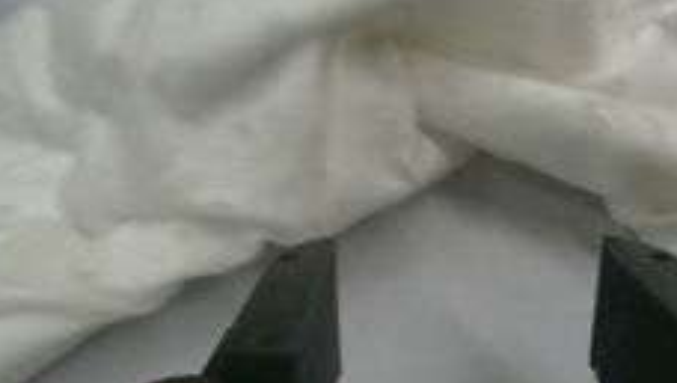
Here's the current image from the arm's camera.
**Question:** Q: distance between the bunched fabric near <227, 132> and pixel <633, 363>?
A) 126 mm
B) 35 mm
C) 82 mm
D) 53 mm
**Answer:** C

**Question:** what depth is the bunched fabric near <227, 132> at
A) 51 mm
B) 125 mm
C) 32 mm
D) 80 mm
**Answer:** B

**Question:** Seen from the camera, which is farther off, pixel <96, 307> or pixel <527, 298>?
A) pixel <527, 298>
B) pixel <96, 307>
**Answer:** A

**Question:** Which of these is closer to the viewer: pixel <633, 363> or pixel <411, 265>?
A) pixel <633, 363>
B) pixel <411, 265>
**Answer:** A

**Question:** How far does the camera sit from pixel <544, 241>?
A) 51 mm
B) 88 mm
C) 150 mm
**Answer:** C

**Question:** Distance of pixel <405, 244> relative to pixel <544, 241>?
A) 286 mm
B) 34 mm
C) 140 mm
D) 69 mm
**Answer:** B

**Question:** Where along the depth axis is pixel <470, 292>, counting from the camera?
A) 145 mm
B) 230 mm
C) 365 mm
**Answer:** A

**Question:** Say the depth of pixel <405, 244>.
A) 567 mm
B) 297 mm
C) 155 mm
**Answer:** C

